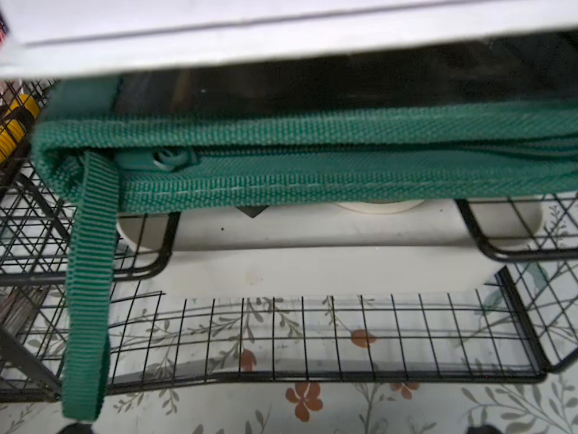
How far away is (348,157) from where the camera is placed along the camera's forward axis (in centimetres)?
12.0

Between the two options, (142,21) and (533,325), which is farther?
(533,325)

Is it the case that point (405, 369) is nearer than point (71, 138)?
No

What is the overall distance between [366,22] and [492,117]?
0.059 metres

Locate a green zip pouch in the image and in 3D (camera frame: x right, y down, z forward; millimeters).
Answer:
(322,154), at (10, -18, 120)

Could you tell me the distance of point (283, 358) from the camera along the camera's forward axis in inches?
7.46

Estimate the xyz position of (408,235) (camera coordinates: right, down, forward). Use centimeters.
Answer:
(4.9, 0.7, 15.9)

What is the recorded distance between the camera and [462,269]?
17.5 centimetres

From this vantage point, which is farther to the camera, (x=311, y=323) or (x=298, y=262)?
(x=311, y=323)

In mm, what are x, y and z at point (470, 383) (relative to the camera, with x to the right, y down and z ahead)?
(85, 72, 181)

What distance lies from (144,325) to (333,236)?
110mm

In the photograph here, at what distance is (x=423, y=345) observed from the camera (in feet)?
0.626

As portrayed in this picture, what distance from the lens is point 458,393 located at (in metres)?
0.179

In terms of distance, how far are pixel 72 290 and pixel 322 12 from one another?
0.087 meters

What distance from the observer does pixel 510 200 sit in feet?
0.420

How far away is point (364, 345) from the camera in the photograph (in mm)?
193

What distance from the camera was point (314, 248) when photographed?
0.520 ft

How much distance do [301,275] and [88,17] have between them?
0.417ft
